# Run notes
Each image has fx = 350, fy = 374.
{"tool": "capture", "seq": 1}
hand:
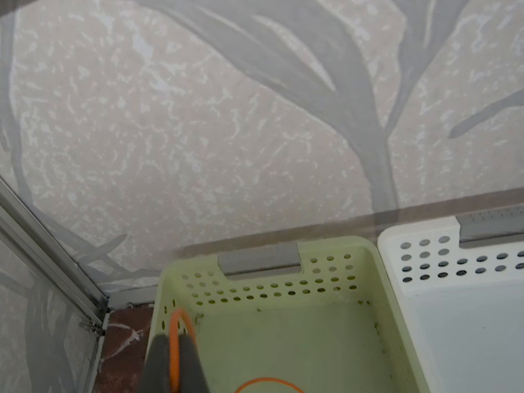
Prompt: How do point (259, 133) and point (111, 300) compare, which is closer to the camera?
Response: point (259, 133)

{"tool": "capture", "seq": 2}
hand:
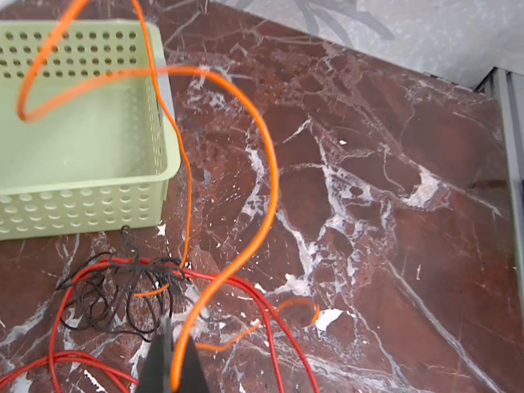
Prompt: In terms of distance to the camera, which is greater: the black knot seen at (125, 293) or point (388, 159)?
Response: point (388, 159)

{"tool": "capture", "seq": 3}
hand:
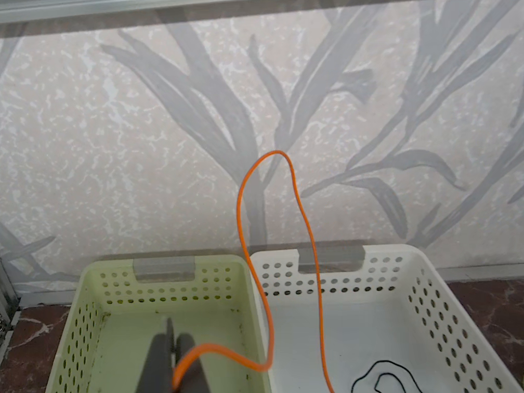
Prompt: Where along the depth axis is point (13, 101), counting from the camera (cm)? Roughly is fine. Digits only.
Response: 33

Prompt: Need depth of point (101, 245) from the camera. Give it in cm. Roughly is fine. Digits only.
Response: 48

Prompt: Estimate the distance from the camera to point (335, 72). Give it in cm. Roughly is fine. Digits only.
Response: 41

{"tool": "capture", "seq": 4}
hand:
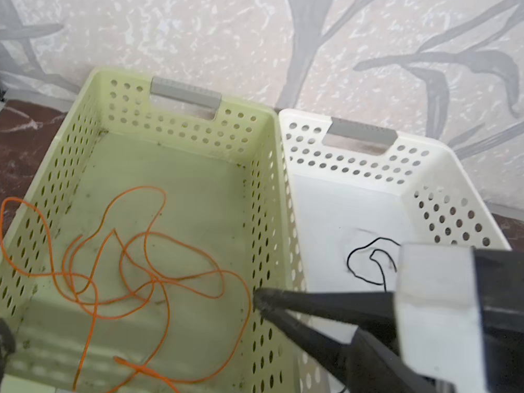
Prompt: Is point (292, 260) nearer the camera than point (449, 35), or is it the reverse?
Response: point (292, 260)

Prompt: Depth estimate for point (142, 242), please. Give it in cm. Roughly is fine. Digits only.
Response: 34

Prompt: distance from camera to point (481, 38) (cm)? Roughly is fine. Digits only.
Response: 42

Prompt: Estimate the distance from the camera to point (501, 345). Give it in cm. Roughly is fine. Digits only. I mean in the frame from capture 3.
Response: 51

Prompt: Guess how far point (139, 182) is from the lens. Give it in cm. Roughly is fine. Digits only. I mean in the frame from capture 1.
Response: 36

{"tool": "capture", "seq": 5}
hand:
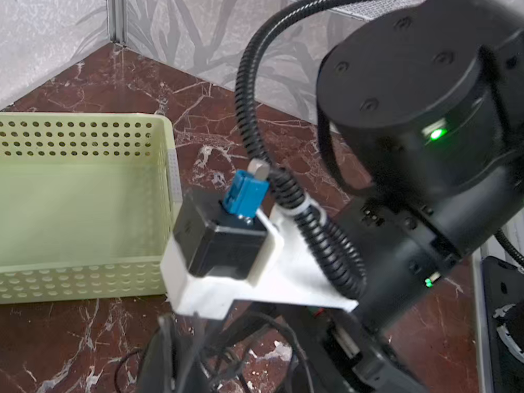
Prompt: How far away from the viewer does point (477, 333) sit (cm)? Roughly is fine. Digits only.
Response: 48

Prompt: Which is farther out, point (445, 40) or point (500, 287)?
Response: point (500, 287)

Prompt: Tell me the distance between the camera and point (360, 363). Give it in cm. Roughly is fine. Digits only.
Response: 18

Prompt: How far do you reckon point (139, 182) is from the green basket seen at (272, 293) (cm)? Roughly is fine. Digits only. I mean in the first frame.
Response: 18

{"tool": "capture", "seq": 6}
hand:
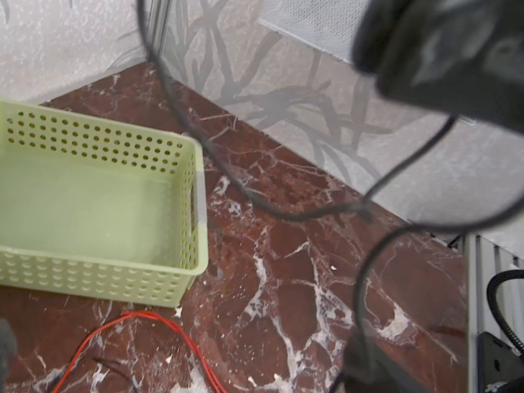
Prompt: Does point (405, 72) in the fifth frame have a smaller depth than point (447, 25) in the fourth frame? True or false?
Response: true

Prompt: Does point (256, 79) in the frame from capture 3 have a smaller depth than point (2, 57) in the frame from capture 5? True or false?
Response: true

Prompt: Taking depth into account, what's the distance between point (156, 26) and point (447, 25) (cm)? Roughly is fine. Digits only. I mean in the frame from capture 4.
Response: 31

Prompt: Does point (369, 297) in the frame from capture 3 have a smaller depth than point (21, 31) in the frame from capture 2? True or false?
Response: false

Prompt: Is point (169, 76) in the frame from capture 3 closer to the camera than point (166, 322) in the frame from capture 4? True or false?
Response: false

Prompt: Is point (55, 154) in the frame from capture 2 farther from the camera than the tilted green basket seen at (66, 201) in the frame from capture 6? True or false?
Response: false

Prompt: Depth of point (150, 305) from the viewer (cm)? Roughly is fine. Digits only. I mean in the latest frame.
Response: 40

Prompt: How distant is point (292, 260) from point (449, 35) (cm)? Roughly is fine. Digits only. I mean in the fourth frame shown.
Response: 30

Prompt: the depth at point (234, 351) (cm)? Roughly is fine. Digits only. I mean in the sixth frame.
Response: 41

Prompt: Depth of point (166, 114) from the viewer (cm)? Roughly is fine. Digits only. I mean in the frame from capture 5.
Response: 58

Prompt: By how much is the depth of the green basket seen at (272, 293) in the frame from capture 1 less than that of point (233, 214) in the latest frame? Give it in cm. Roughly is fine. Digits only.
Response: 15

